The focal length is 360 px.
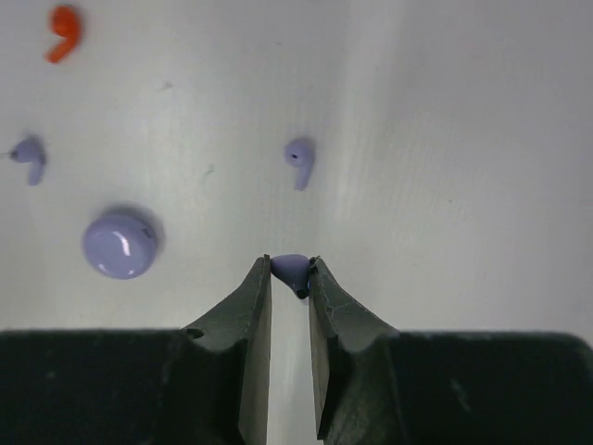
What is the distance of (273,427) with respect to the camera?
36.0 cm

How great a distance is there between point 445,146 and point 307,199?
94mm

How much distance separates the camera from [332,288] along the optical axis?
108 millimetres

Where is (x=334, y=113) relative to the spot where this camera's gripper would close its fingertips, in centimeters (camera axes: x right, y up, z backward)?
(2.5, 8.4, -7.0)

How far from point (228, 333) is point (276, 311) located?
22.0 cm

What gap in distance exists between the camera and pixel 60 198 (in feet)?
0.826

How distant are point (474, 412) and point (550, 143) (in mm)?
250

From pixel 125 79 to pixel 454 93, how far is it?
7.72 inches

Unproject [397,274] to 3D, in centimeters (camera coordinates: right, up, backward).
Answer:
(7.5, -3.8, -27.1)

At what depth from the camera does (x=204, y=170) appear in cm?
23.9

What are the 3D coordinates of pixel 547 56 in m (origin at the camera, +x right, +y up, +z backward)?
(0.142, 0.095, -0.202)

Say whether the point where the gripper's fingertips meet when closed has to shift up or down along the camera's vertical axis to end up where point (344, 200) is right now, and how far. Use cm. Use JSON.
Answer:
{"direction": "up", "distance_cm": 3.2}

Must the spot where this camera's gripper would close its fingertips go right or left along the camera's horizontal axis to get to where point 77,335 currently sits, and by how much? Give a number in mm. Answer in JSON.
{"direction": "left", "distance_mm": 19}

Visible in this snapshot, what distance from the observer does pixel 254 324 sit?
0.083 metres

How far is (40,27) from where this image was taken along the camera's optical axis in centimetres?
20.4

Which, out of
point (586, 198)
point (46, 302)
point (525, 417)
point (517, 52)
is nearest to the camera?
point (525, 417)

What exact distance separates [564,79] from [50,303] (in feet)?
1.307

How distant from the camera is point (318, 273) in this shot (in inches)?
4.91

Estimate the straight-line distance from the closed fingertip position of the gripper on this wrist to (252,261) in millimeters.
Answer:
125

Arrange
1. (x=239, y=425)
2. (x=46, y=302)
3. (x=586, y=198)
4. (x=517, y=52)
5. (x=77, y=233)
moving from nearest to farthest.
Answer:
(x=239, y=425), (x=517, y=52), (x=586, y=198), (x=77, y=233), (x=46, y=302)

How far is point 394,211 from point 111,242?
0.644 feet

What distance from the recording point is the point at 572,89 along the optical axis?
0.209 meters

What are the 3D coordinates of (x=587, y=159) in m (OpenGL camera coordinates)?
(0.185, 0.041, -0.228)

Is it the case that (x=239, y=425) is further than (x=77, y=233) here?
No

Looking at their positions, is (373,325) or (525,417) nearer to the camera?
(525,417)

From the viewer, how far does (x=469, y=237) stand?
10.05 inches
